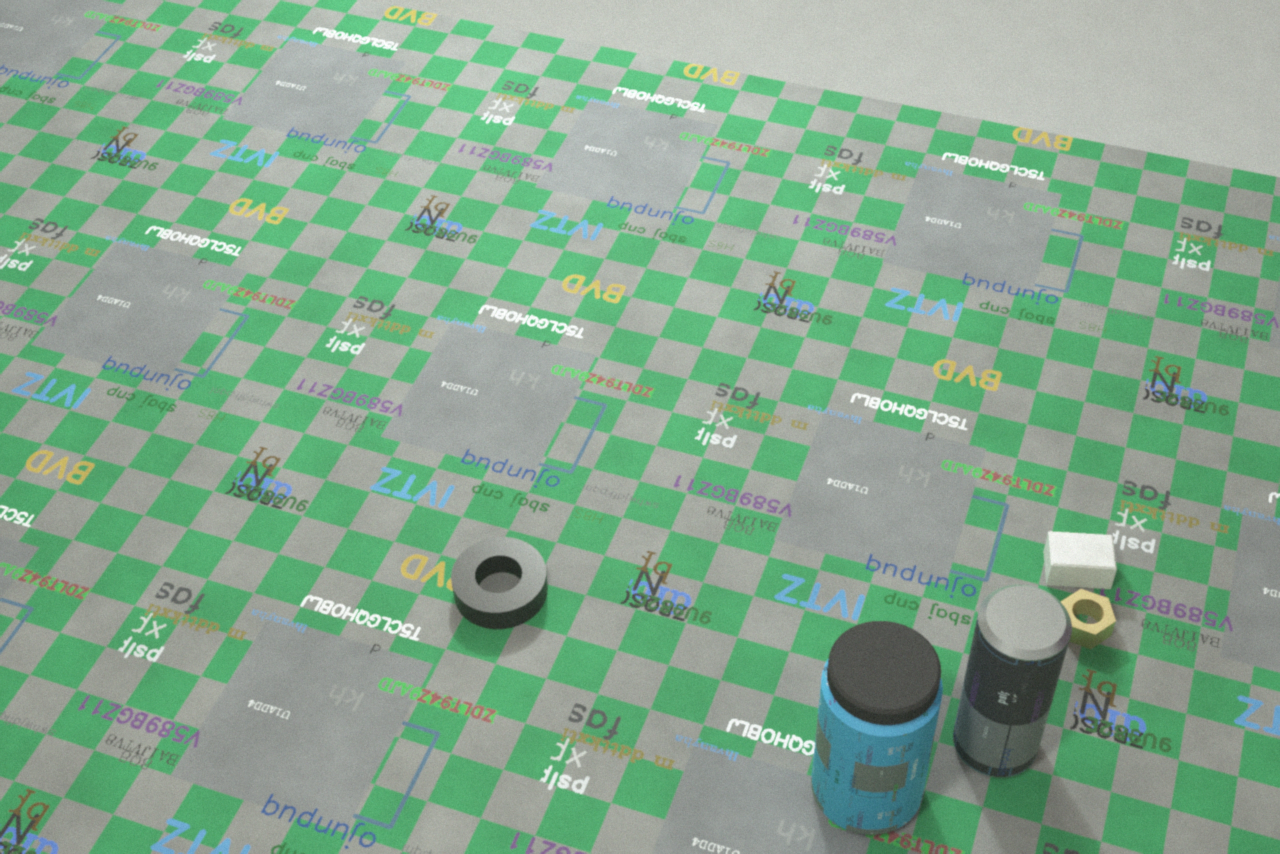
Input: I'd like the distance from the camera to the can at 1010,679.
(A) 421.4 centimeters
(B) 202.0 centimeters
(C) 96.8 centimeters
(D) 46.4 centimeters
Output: C
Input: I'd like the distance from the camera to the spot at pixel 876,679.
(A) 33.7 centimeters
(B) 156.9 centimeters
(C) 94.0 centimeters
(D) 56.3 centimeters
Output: C
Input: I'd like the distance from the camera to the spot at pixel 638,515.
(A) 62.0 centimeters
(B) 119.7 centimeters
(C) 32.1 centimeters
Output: B
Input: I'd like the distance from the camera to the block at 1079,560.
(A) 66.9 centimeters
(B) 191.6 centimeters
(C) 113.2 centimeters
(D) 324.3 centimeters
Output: C
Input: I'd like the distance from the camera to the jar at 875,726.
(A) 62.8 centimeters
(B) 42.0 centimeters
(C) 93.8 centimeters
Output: C
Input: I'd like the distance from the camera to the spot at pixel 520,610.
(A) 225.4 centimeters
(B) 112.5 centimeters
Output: B
